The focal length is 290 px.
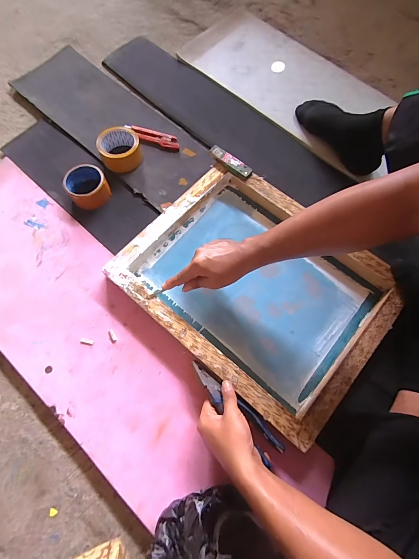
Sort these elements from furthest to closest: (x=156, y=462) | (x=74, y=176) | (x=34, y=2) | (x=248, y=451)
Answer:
1. (x=34, y=2)
2. (x=74, y=176)
3. (x=156, y=462)
4. (x=248, y=451)

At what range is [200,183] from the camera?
2.040ft

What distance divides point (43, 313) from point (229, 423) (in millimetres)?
397

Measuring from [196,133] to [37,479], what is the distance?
766 mm

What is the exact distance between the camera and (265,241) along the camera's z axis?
1.522 ft

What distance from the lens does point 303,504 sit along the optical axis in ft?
1.174

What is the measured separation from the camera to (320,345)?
1.791 feet

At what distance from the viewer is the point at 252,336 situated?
55.3 cm

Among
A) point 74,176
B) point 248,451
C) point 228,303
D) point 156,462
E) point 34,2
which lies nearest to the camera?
point 248,451

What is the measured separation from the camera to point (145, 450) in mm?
481

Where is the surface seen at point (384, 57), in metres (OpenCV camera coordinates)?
(0.488, -0.619, 0.809)

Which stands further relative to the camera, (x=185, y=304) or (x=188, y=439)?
(x=185, y=304)

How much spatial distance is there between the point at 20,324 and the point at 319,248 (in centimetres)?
54.7

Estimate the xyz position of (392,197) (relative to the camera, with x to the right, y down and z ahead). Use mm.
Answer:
(222, -99, 352)

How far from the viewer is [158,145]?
2.272ft

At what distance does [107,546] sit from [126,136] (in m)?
0.772

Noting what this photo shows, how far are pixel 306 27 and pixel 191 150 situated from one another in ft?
1.757

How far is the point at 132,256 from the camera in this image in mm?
565

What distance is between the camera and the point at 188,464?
482 mm

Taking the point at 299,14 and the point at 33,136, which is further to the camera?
the point at 299,14

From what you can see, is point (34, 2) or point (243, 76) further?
point (34, 2)

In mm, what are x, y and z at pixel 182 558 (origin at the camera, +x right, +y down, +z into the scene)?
(-37, 377, 392)

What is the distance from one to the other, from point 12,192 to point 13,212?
51mm
